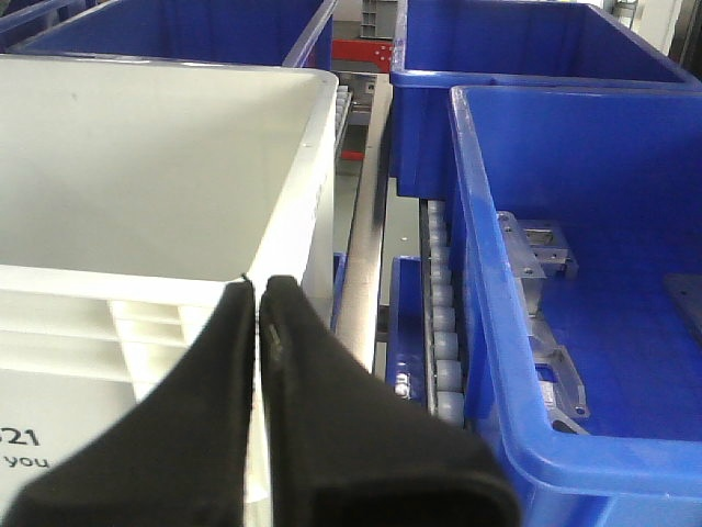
What's the length of the vector from the bin at (144, 187) to the surface at (129, 415)? Around 0.477 m.
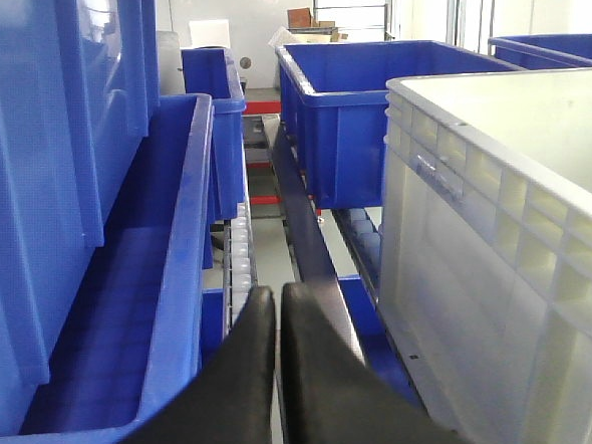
What's the length of the vector from the surface at (141, 10) to the bin at (510, 236)? Around 0.382 m.
